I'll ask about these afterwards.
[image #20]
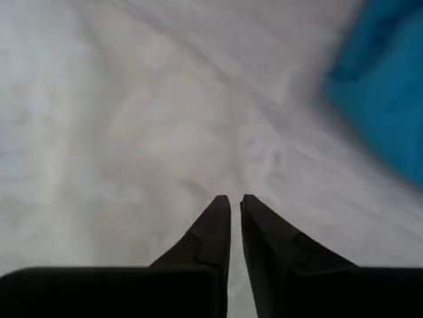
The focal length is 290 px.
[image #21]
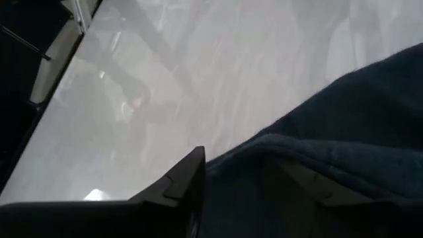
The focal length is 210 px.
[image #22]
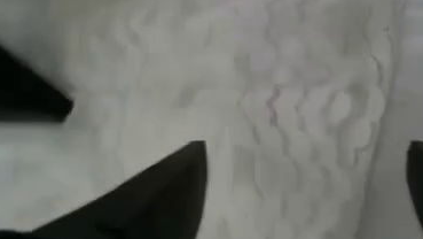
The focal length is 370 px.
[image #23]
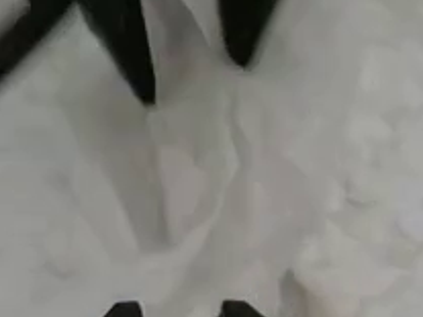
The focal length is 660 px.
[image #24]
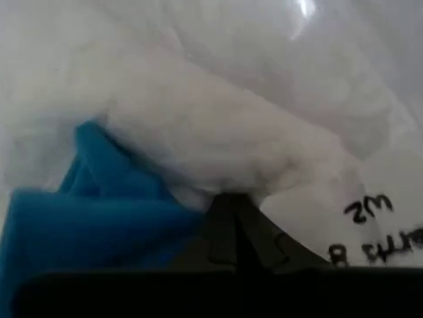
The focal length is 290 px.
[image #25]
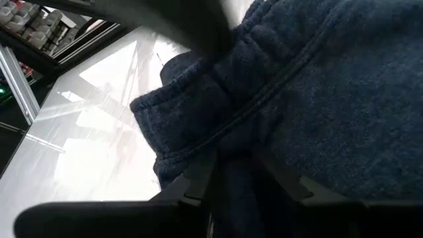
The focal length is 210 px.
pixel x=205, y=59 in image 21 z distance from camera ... 0.257 metres
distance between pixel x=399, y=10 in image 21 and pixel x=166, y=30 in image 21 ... 0.265 metres
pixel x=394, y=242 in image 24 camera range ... 0.113 metres
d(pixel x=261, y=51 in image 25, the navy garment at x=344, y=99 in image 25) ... 0.045 metres
